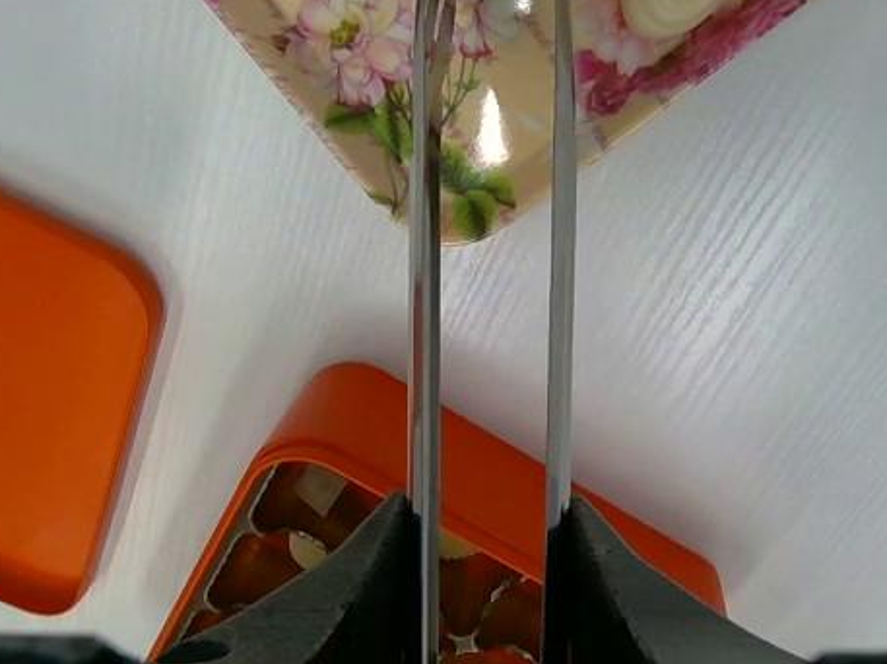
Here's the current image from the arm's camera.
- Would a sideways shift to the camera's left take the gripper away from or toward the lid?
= toward
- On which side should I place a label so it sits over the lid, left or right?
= left
